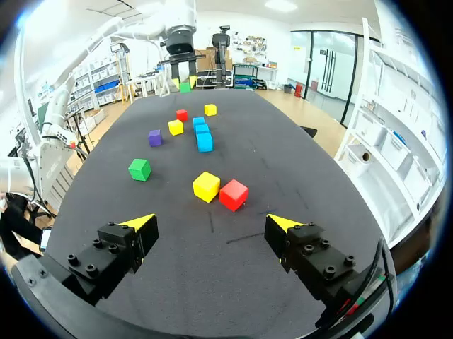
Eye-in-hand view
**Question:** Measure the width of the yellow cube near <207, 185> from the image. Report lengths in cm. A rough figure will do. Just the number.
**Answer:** 4

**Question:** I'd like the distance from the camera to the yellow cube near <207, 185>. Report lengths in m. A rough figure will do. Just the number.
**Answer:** 0.22

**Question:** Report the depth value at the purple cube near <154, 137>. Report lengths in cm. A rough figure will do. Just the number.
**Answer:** 33

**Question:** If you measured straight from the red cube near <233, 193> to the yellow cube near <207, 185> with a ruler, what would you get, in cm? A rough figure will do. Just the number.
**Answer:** 4

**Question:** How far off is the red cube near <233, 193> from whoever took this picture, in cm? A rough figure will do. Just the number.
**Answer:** 20

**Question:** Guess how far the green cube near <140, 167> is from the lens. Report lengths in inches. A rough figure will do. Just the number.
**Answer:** 10

